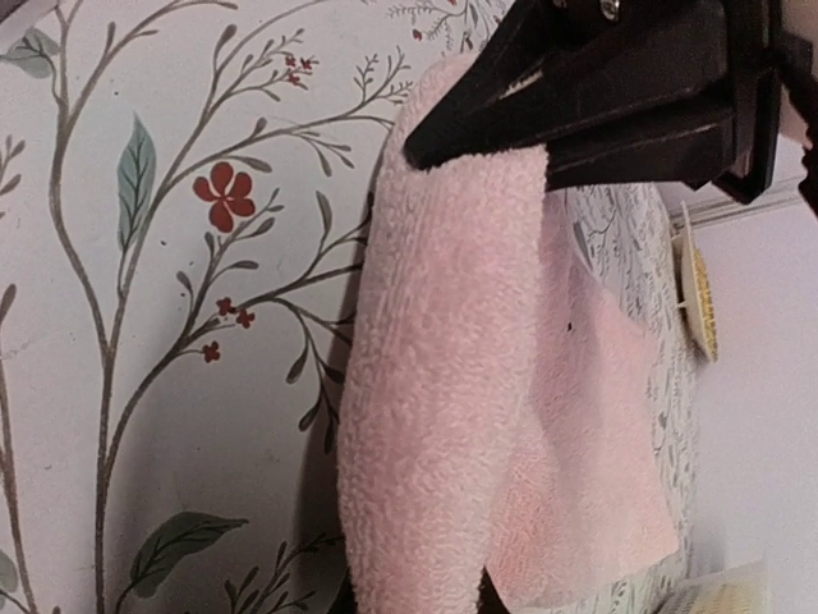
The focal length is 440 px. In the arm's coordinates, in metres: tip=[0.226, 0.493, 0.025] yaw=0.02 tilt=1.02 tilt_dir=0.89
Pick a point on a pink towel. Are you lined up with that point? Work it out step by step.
Pink towel: at (483, 384)
Spot straight below the gripper: (371, 517)
Gap right in the picture ≈ -0.011 m (measured parallel to the ground, though from here the point appears right of the landing spot)
Gap up in the picture ≈ 0.031 m
Picture right, in the arm's axes = (cos(yaw), sin(yaw)) = (cos(0.02), sin(0.02)) = (1.000, 0.020)
Picture up, in the arm's axes = (-sin(yaw), cos(yaw)) = (-0.020, 1.000)
Move = gap right * picture right + gap up * picture up = -0.011 * (1.000, 0.020) + 0.031 * (-0.020, 1.000) = (-0.012, 0.031) m
Target = tip + move = (0.226, 0.493) + (-0.012, 0.031) = (0.214, 0.524) m
Distance to move = sqrt((-0.012)^2 + 0.031^2) = 0.033 m
Lined up (within 0.02 m)? 0.033 >= 0.02, so no
